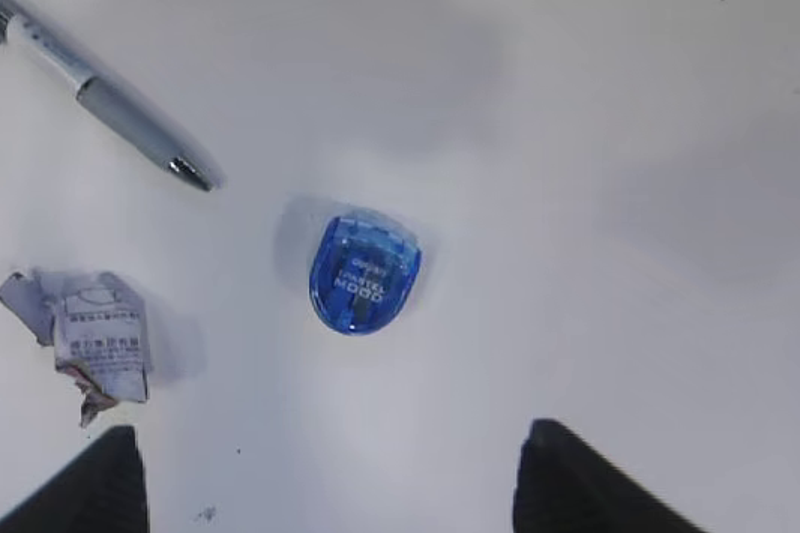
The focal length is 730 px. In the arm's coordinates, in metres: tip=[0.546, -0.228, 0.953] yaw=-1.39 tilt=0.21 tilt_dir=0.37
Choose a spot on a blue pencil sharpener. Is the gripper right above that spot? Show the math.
Blue pencil sharpener: pixel (365, 269)
Going straight down, the gripper lands at: (334, 270)
Gap right in the picture ~ 0.011 m
Gap up in the picture ~ 0.001 m
Picture right, in the arm's axes = (cos(yaw), sin(yaw)) = (cos(-1.39), sin(-1.39)) = (0.180, -0.984)
Picture up, in the arm's axes = (-sin(yaw), cos(yaw)) = (0.984, 0.180)
Move = gap right * picture right + gap up * picture up = 0.011 * (0.180, -0.984) + 0.001 * (0.984, 0.180) = (0.003, -0.011) m
New position = tip + move = (0.546, -0.228) + (0.003, -0.011) = (0.549, -0.239) m
Length of the move = sqrt(0.003**2 + (-0.011)**2) = 0.011 m
Lined up (within 0.02 m)? 0.011 < 0.02, so yes
